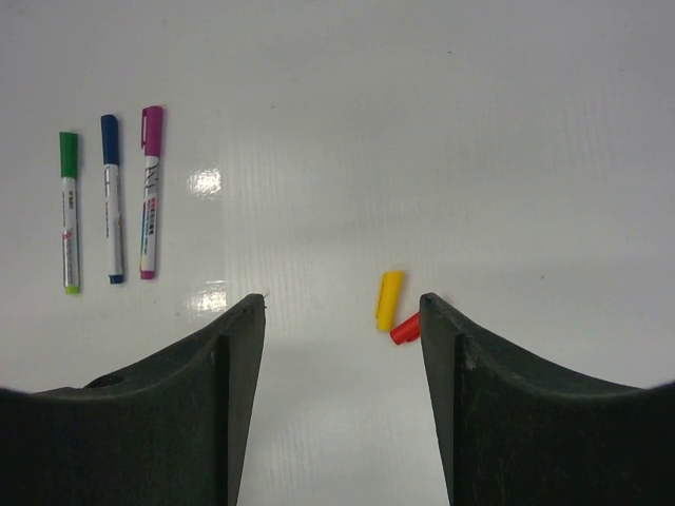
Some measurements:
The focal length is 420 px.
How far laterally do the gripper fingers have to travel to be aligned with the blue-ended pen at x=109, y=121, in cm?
19.5 cm to the left
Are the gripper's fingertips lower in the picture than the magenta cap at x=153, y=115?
yes
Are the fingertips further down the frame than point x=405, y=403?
no
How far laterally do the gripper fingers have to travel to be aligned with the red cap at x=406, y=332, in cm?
4.3 cm to the right
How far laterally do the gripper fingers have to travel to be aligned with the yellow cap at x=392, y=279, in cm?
3.4 cm to the right
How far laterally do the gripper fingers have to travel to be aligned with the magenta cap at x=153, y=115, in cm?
15.3 cm to the left
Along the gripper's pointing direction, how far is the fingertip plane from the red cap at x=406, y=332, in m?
0.053 m
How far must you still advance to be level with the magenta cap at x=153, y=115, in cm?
21.7 cm
